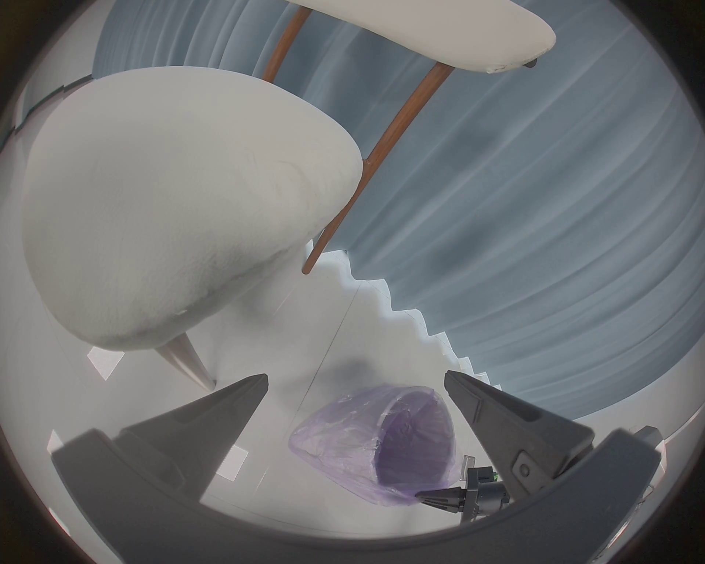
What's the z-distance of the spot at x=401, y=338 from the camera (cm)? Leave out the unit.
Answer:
71.6
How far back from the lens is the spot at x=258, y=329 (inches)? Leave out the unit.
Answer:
17.9
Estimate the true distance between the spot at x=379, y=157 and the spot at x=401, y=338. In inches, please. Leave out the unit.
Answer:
24.5
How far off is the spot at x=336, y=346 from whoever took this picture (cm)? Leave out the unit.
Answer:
55.5
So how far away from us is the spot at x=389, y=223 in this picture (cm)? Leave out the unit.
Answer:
55.3
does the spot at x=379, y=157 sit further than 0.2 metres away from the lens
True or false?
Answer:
True
